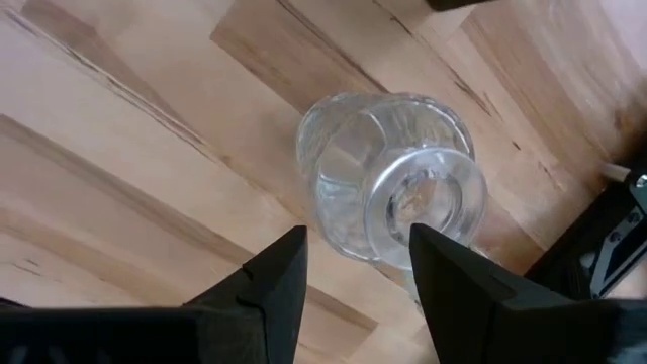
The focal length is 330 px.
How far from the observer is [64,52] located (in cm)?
14.9

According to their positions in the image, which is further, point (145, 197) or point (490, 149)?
point (490, 149)

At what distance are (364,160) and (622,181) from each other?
0.810 ft

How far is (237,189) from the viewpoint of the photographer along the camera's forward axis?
194 millimetres

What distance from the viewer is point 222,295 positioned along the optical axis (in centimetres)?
6.1

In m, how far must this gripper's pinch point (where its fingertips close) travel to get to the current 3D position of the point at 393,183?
0.026

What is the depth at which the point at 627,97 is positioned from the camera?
25.1 centimetres

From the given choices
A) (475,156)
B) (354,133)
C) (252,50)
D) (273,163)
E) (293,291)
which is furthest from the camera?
(475,156)

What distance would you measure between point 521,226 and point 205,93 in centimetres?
25.8

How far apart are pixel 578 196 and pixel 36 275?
387 millimetres

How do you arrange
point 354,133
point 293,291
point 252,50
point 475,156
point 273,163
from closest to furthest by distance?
1. point 293,291
2. point 354,133
3. point 252,50
4. point 273,163
5. point 475,156

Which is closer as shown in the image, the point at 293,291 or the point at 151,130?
the point at 293,291

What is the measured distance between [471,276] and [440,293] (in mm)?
16

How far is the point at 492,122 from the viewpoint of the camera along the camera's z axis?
22.6cm

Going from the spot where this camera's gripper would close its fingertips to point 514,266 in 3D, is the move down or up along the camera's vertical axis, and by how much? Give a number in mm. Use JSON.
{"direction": "down", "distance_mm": 55}

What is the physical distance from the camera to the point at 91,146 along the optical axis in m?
0.165

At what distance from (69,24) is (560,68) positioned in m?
0.288

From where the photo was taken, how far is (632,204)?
256 millimetres

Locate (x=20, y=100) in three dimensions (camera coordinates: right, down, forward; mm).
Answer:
(-144, -38, 151)

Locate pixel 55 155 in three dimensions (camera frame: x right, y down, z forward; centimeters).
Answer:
(-13.7, -1.3, 16.2)

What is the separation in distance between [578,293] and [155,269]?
0.311m

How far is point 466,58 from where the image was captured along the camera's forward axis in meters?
0.203

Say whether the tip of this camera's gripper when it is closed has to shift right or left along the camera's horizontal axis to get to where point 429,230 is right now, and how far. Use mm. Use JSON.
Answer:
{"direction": "right", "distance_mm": 20}

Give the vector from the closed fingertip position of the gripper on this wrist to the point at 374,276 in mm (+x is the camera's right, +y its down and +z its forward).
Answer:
(23, 52, 136)

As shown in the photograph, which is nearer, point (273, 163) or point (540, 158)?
point (273, 163)

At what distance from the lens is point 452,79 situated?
206 mm

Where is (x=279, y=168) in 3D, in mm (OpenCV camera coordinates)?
(-30, -8, 196)
